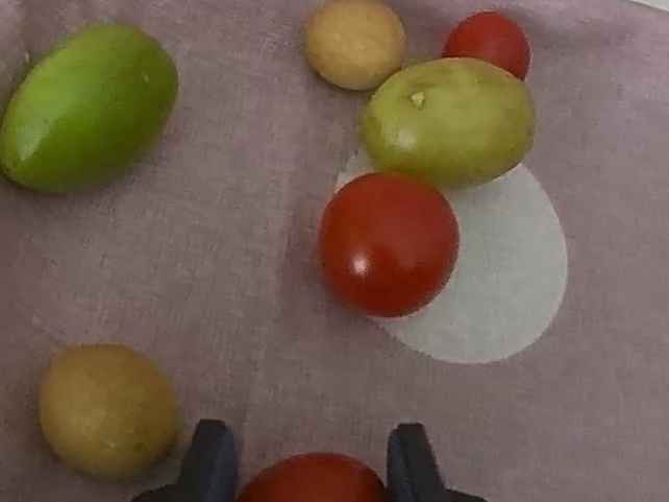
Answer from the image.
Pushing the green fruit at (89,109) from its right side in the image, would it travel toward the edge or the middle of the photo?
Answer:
the edge
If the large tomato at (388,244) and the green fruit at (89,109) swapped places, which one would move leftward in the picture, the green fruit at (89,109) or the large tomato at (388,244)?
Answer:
the large tomato
